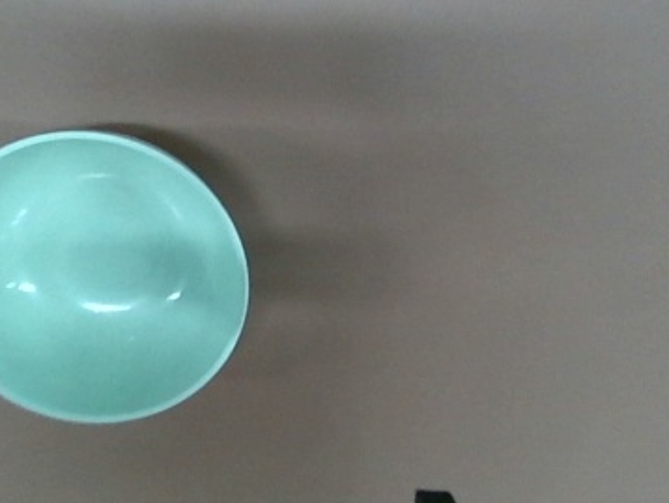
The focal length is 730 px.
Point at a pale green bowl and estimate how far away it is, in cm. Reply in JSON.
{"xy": [86, 281], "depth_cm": 35.2}
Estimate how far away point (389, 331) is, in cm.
37.2
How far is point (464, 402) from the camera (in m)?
0.388
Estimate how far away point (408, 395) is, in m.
0.386
